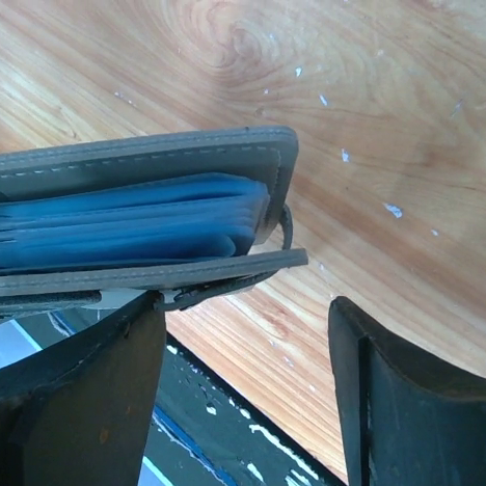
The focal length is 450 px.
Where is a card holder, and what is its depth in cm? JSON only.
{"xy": [41, 176], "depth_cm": 8.0}
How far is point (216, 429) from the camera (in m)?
0.27
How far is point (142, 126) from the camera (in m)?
0.22
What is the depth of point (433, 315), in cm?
16.2
